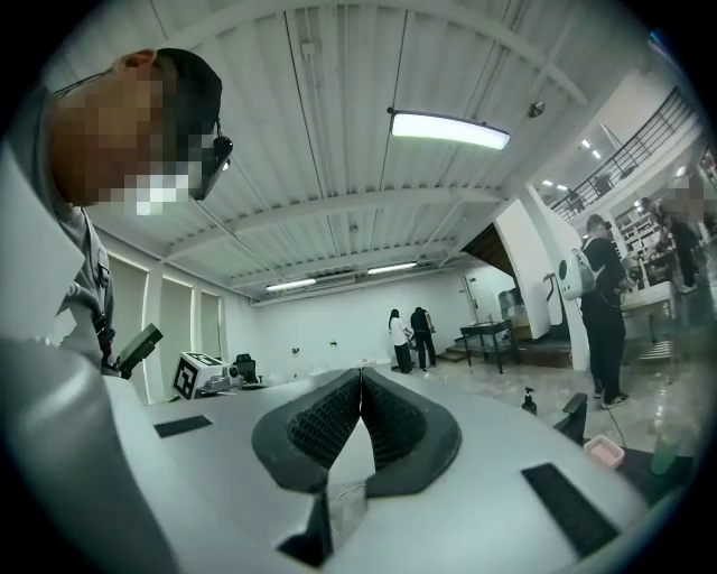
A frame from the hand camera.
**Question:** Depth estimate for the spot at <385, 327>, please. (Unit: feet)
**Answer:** about 15.4 ft

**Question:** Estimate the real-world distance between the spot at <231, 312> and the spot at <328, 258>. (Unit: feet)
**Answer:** about 9.2 ft

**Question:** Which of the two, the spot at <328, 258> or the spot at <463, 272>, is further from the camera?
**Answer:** the spot at <463, 272>

